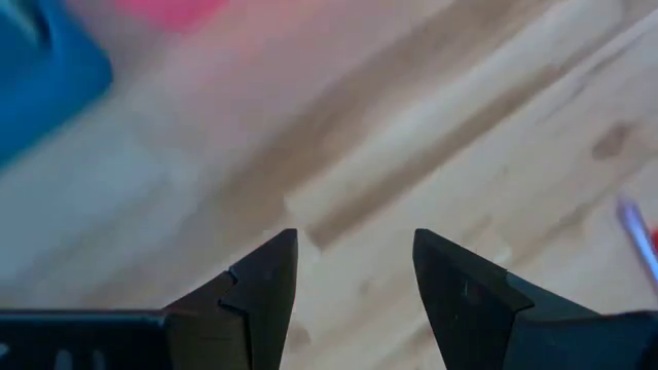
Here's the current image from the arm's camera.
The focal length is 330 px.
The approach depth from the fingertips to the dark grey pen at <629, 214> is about 14 cm.
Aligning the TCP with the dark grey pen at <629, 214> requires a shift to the right.
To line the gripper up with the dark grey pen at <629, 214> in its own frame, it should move 22 cm to the right and 5 cm down.
